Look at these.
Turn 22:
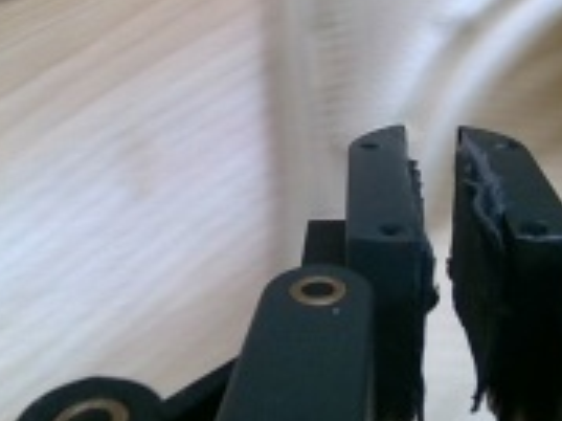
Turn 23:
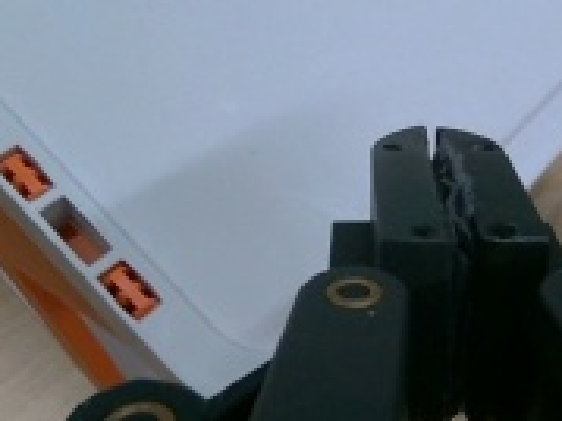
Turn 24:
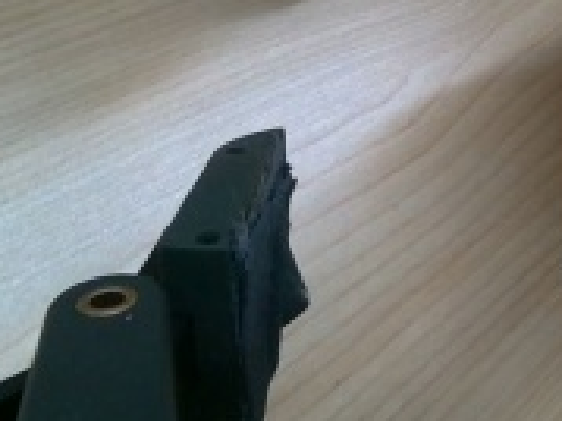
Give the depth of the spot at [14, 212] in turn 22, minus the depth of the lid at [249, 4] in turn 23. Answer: 42 millimetres.
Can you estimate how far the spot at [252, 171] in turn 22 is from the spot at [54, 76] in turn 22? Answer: 60 millimetres.
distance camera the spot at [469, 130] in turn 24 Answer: 200 millimetres.
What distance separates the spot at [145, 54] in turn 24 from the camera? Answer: 180 millimetres.
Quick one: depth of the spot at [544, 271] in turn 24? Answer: 193 millimetres.
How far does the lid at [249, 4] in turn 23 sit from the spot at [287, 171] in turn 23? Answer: 39 millimetres.
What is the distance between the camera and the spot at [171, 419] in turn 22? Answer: 65 millimetres.
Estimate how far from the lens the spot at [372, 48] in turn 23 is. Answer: 143 millimetres.
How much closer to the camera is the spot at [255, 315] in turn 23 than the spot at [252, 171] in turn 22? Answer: 78 millimetres.
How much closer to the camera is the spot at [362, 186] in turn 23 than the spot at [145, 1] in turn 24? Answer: 55 millimetres.
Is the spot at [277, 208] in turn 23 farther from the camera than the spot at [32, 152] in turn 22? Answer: No.
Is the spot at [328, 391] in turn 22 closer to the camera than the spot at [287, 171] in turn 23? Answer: Yes.
